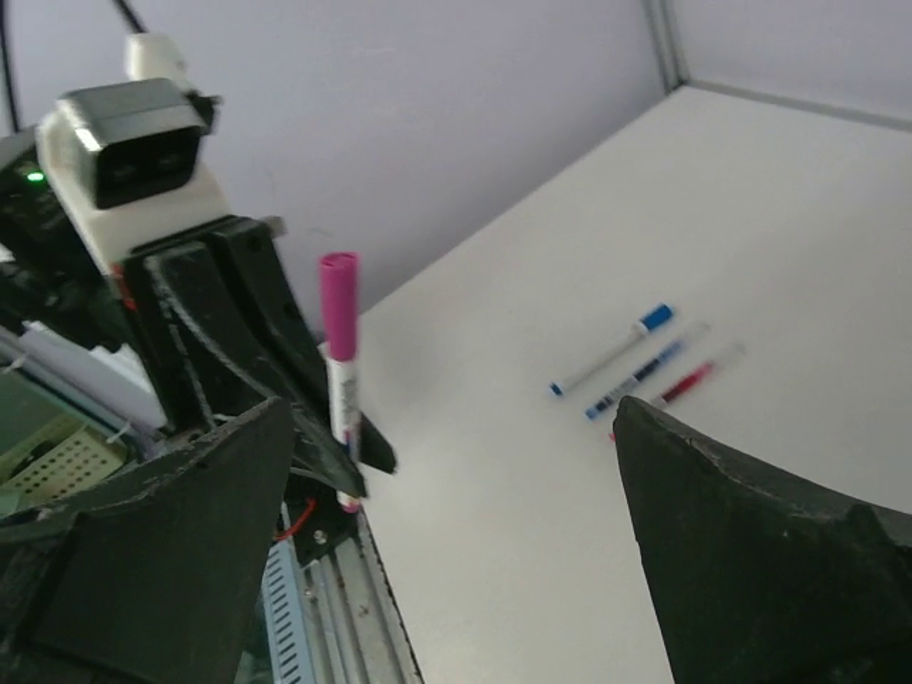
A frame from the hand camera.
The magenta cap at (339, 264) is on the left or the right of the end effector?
Left.

